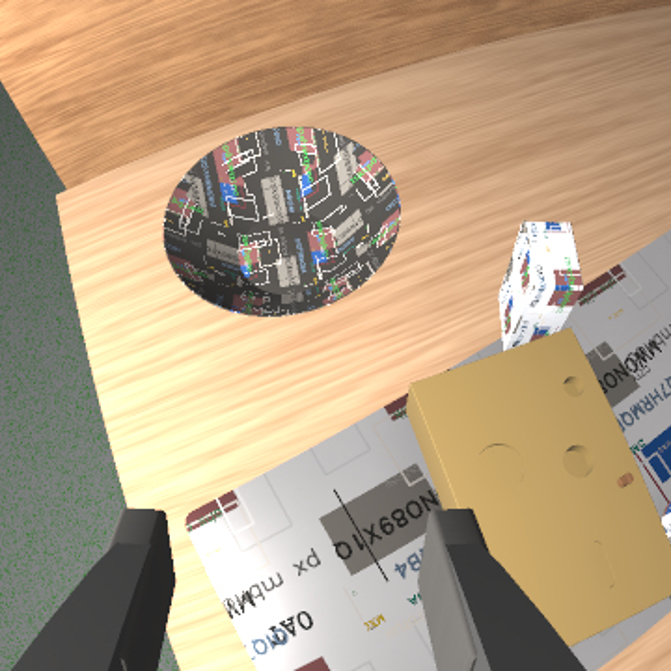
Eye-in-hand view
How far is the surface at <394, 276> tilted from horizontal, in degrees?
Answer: 0
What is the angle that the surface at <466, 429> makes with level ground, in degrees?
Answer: 0
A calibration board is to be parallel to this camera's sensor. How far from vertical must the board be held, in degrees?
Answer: 63
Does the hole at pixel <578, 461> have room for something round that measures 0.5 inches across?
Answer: Yes
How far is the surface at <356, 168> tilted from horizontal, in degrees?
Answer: 49
